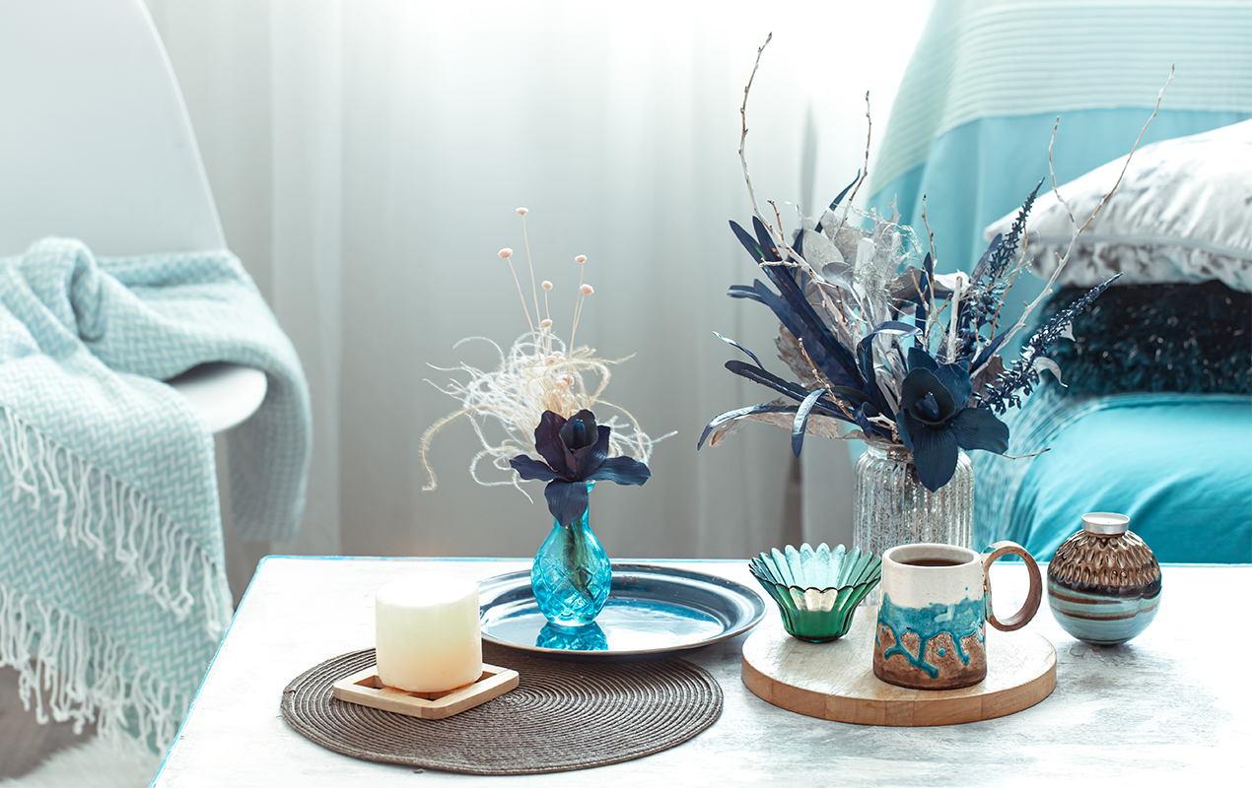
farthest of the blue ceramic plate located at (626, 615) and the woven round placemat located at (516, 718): the blue ceramic plate
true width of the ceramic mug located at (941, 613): 0.4 ft
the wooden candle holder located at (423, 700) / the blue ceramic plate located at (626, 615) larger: the blue ceramic plate
